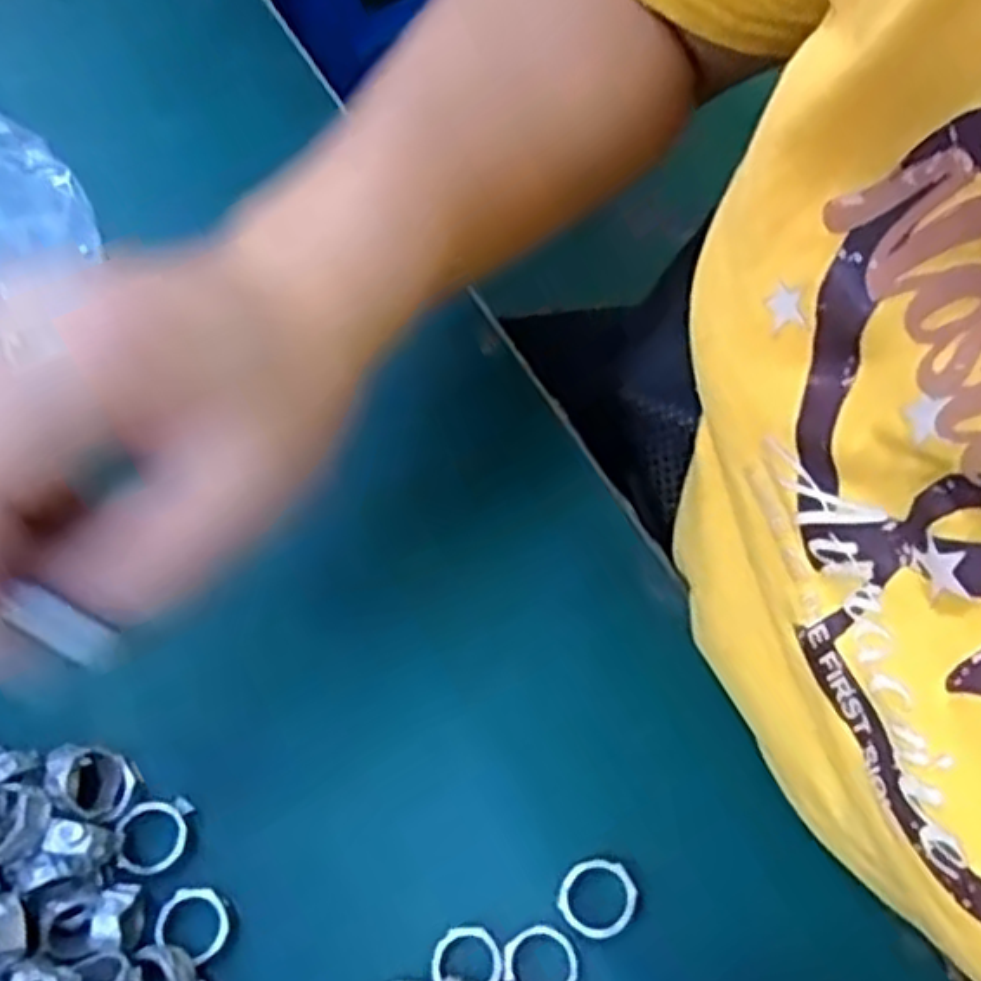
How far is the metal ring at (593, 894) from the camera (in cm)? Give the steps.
Edges: (599, 856), (599, 942)
True span: about 2.6 cm
Span in the image = 942 - 856 = 86 px
Focal length: about 1060 px
Depth = focal length * true span / span in the image = 1060 * 2.6 / 86 = 32.0 cm
